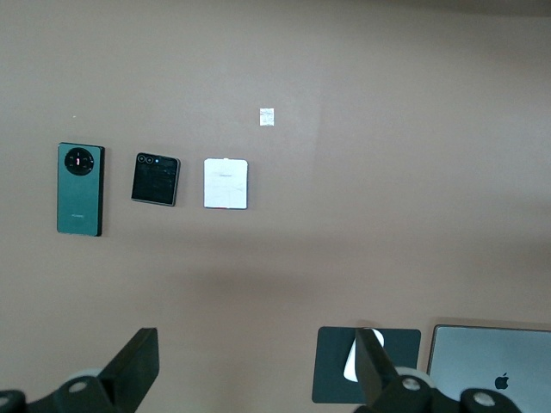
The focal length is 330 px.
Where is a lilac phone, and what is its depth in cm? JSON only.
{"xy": [226, 183], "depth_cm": 58.3}
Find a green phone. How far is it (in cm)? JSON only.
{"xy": [80, 190], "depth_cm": 56.6}
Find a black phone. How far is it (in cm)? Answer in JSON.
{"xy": [157, 180], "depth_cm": 57.0}
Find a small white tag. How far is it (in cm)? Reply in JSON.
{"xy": [268, 116], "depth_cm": 58.1}
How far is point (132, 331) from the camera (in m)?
0.62
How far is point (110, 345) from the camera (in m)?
0.62
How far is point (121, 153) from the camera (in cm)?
57.4
